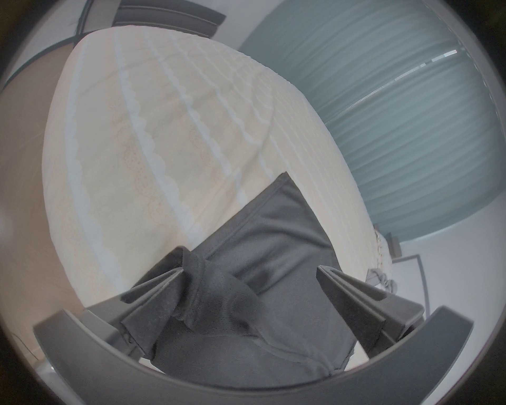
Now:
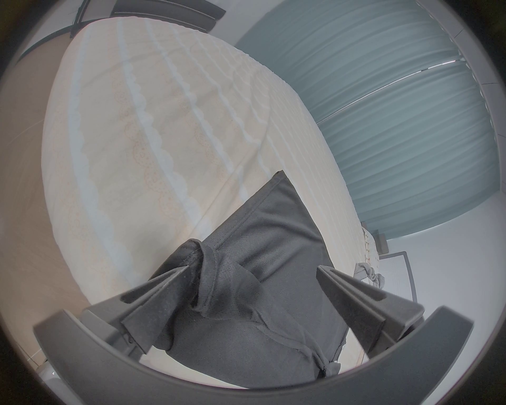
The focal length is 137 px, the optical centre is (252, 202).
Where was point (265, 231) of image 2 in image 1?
[266, 238]
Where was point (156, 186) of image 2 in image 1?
[146, 191]
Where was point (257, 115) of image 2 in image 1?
[259, 115]
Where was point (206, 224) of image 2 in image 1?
[198, 230]
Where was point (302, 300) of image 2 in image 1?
[307, 312]
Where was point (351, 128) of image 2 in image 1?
[359, 128]
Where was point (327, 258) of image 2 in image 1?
[336, 264]
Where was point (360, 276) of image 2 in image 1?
[372, 282]
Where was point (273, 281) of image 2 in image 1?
[274, 293]
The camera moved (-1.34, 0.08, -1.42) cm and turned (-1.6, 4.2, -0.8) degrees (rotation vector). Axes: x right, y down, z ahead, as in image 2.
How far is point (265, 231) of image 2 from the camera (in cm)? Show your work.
In image 1: (266, 238)
Lens distortion: small
With the camera's turn undone = (266, 238) rotated by (1.6, -4.2, 0.8) degrees = (255, 234)
Shift in x = 255 - 265 = -10 px
Pixels from centre = 255 - 252 = 3 px
Depth = (focal length · move right - pixels from centre · move ahead) / shift = (137 · (-1.34) - 3 · (-1.42)) / (-10) = (-183.58 - (-4.26)) / (-10) = -179.32 / (-10) = 17.9 cm
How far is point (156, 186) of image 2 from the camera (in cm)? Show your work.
In image 1: (146, 191)
Lens distortion: too large to triangulate
Estimated depth ≈ 11.1 cm
